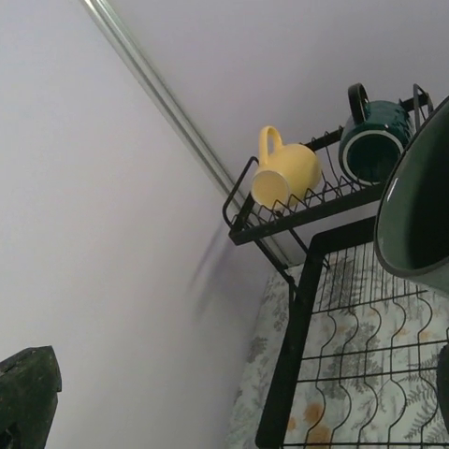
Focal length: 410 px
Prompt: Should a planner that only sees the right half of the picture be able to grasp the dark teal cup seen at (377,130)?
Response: yes

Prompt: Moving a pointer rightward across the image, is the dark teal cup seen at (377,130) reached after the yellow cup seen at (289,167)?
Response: yes

